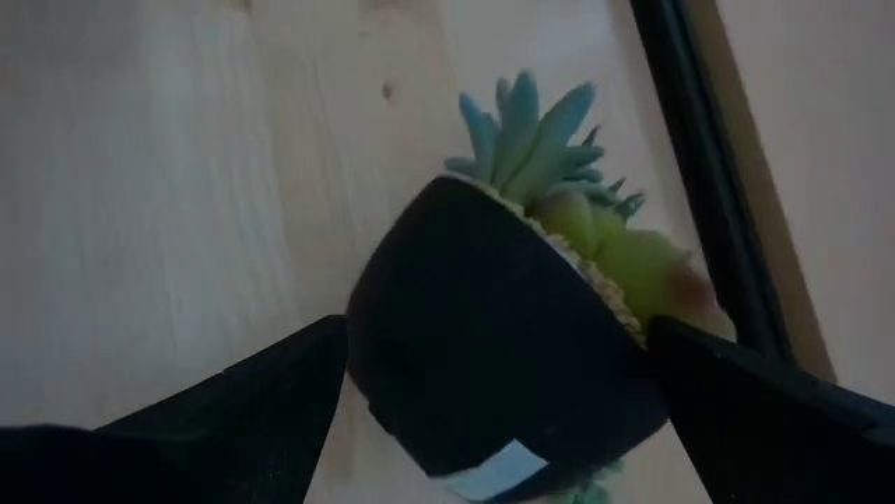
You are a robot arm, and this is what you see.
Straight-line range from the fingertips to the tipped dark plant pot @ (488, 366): 1.3 cm.
